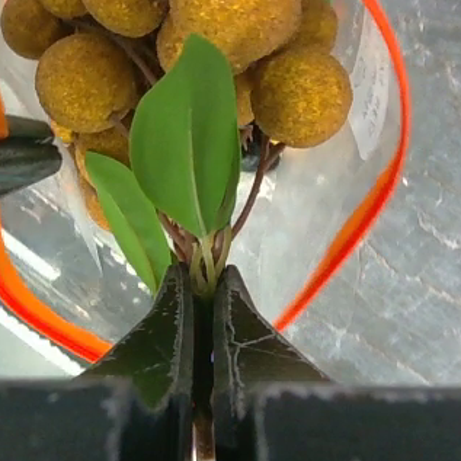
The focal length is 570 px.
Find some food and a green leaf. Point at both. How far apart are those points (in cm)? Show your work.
Food: pixel (303, 90), depth ~ 13.7 cm
Green leaf: pixel (182, 133), depth ~ 11.9 cm
Offset in the image plane ~ 3.1 cm
Depth offset = 13.7 - 11.9 = 1.8 cm
Distance = sqrt(offset in the image plane**2 + depth offset**2) = sqrt(3.1**2 + 1.8**2) = 3.6 cm
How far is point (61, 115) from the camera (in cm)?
15.3
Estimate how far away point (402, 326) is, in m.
0.42
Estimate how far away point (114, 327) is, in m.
0.46
